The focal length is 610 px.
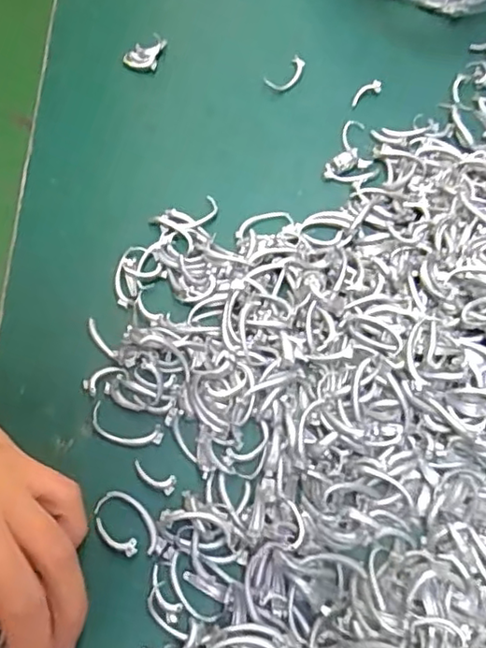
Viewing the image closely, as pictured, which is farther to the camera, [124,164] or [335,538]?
[124,164]

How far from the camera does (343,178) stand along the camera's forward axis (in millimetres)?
332

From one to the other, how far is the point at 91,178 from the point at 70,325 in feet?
0.28

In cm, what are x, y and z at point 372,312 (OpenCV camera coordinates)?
(5.7, -0.7, 29.2)

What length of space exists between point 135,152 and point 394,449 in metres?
0.20

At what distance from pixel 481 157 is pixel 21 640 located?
1.007 feet

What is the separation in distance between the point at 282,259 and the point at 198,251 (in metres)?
0.04

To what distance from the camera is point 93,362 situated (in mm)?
282

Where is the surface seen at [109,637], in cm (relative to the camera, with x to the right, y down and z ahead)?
(-5.4, 12.1, 24.9)

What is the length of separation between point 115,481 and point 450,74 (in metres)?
0.29

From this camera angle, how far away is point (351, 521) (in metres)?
0.27

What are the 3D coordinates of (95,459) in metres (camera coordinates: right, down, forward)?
(-0.066, 0.059, 0.272)

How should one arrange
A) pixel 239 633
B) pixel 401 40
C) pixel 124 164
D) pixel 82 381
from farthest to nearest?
pixel 401 40, pixel 124 164, pixel 82 381, pixel 239 633

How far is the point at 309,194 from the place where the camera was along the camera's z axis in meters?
0.33

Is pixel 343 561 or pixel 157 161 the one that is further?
pixel 157 161

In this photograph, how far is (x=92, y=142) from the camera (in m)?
0.33

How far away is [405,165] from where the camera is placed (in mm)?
331

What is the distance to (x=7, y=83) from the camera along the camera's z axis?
114.0 cm

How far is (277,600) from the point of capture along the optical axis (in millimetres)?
258

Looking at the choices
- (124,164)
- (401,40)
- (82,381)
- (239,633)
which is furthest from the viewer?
(401,40)

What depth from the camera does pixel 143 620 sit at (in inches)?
9.94

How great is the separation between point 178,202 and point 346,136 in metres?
0.10
